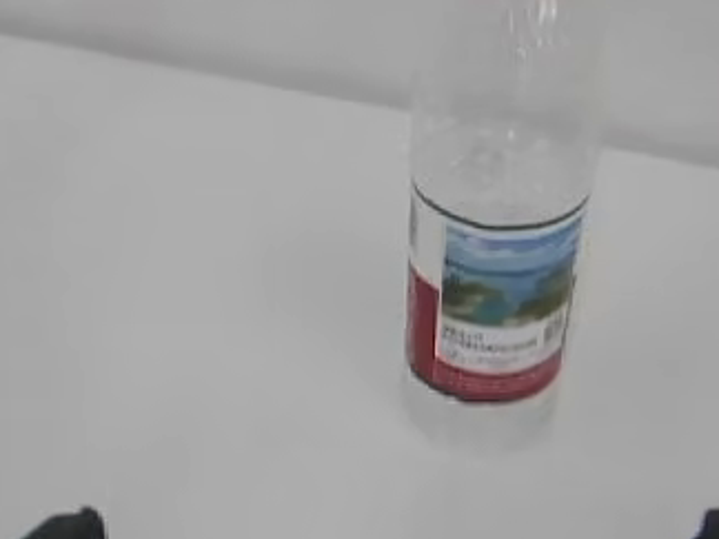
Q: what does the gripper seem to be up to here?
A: It looks like it's approaching a clear bottle on a white surface, maybe to pick it up.
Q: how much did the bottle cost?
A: I can't tell its price from the photo.
Q: How much is the distance from the spot at pixel column 189, row 289 to the bottle at column 502, row 189?
A: 20.3 centimetres
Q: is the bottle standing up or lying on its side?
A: It's standing upright.
Q: Find out if the bottle at column 502, row 189 is farther than 21 centimetres from the camera
A: Yes
